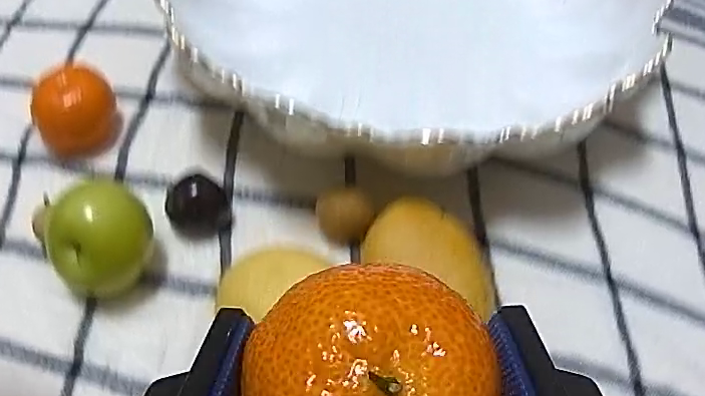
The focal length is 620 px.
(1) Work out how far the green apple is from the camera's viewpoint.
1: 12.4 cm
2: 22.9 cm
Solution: 2
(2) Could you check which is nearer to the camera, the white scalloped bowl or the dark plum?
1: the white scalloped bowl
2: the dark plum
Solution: 2
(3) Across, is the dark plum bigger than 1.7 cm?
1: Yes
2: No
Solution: 1
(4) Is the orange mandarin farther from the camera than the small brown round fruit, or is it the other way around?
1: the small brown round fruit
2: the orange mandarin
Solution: 1
